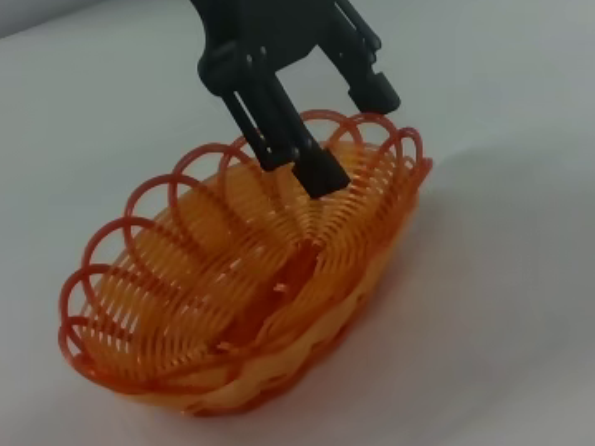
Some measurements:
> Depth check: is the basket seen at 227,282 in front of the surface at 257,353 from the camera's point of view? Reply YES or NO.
NO
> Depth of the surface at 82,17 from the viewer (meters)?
0.813 m
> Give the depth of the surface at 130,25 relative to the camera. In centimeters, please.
76.6 cm
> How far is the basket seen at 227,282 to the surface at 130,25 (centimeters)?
41.9 cm
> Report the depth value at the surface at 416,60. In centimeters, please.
58.5 cm
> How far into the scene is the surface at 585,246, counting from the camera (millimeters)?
396 mm
